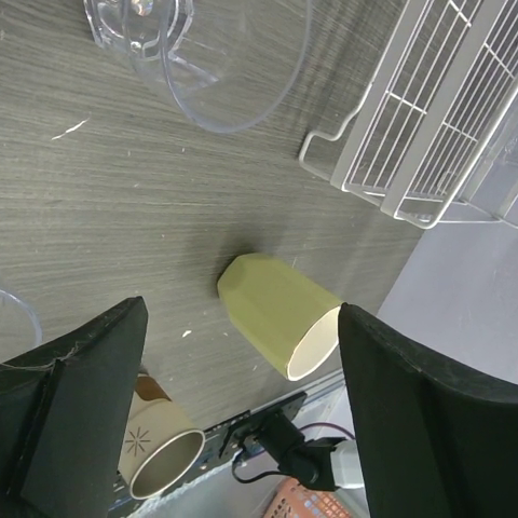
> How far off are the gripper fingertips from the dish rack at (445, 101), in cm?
24.7 cm
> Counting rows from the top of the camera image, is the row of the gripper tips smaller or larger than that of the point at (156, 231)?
larger
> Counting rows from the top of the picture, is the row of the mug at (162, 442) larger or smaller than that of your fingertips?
larger
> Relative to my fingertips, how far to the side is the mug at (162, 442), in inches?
2.6 in to the left
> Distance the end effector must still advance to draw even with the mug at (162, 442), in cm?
2.0 cm
